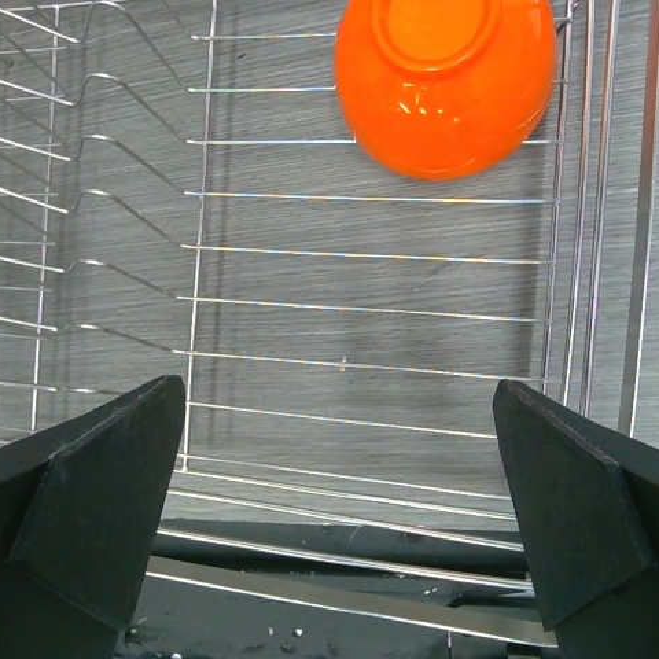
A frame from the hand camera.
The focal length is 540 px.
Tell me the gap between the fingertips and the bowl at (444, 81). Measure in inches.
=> 5.8
